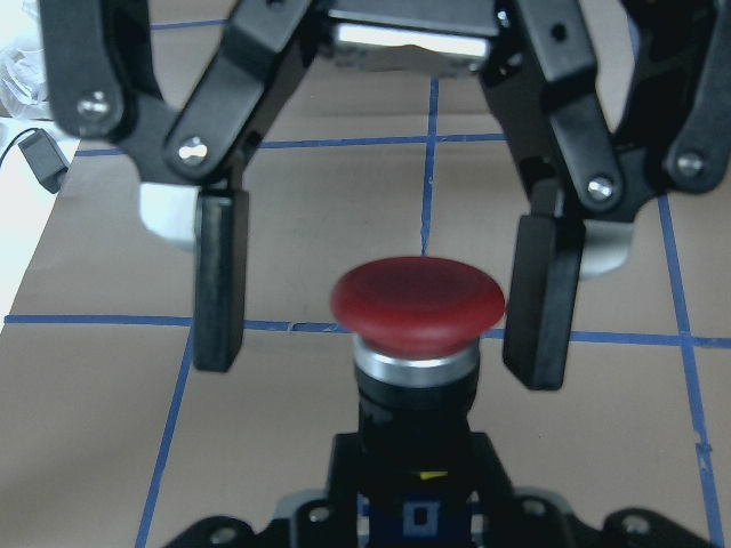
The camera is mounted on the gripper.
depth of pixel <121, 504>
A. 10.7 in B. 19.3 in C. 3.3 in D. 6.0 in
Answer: B
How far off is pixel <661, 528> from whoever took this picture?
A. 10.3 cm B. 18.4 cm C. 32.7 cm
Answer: A
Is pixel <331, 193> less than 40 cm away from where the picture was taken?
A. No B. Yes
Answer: A
